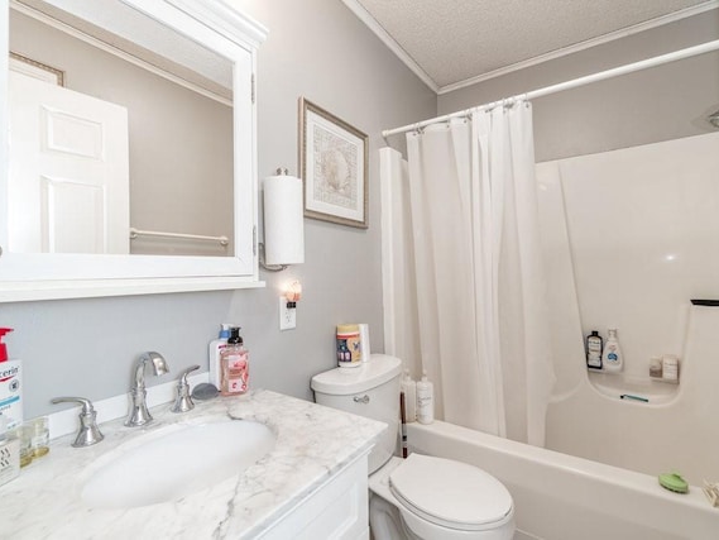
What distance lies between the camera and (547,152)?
210 centimetres

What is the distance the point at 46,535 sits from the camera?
440 mm

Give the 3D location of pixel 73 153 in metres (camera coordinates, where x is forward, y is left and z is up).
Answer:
(0.71, 0.60, 0.24)

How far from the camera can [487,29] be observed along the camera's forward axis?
1801mm

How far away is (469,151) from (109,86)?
1391 millimetres

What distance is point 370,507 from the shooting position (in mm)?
1296

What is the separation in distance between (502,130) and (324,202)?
2.81 ft

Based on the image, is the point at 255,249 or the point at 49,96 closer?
the point at 49,96

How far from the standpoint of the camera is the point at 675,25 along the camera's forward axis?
1768mm

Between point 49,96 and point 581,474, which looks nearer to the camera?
point 49,96

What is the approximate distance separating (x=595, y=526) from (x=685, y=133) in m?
1.88

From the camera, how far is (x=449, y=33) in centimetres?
182

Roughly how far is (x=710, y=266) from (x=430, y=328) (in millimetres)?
1377

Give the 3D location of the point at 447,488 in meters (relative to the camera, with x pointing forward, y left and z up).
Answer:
(1.13, -0.29, -0.73)

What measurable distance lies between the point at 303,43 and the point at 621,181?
178cm

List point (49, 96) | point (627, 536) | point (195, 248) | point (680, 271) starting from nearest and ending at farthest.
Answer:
point (49, 96) < point (195, 248) < point (627, 536) < point (680, 271)

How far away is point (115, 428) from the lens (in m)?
0.75

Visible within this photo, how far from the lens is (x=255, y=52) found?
107cm

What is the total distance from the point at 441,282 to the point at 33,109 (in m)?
1.52

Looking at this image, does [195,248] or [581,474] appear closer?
[195,248]

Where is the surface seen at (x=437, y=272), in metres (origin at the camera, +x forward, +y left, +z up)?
(1.71, -0.39, -0.01)

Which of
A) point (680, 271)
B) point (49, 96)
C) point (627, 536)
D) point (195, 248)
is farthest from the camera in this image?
point (680, 271)

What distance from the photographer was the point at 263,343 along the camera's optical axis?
45.0 inches
